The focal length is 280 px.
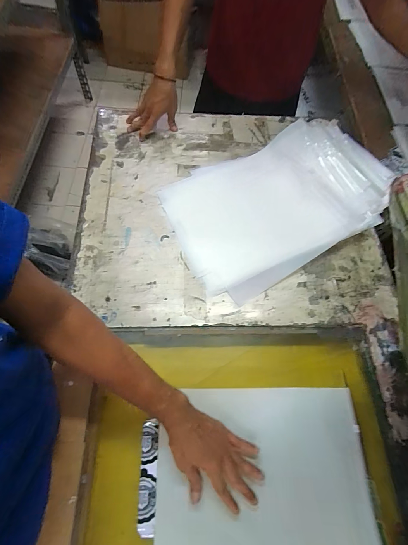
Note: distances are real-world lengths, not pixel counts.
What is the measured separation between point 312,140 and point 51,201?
56.97 inches

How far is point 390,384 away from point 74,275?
65.9 cm

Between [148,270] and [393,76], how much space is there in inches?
39.11

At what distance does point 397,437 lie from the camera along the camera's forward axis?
0.477m

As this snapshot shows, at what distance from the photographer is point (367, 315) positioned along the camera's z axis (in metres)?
0.578

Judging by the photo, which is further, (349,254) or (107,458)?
(349,254)

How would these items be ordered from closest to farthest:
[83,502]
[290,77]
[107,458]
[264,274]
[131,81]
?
[83,502] < [107,458] < [264,274] < [290,77] < [131,81]

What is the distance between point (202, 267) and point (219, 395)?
26.3cm

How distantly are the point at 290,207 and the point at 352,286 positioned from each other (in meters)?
0.225

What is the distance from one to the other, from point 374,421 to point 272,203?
1.612ft

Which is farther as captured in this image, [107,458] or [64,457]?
[107,458]

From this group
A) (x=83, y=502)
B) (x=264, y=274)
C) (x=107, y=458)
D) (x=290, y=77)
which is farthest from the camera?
(x=290, y=77)

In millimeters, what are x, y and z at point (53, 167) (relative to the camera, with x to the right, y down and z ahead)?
(-910, -629, 1695)

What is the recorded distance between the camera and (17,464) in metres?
0.263

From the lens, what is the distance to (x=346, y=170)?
2.200 feet

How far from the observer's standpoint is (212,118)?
2.686 feet

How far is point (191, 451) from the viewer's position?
0.386 meters

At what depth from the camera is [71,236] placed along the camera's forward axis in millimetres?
1494

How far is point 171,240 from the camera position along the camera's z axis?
0.636 meters

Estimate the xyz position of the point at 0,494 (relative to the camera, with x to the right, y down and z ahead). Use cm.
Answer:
(-18.3, 19.9, 23.4)

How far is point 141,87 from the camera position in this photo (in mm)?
2068

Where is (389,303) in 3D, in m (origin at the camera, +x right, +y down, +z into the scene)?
(0.394, 0.067, 0.591)

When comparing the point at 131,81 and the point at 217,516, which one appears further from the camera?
the point at 131,81
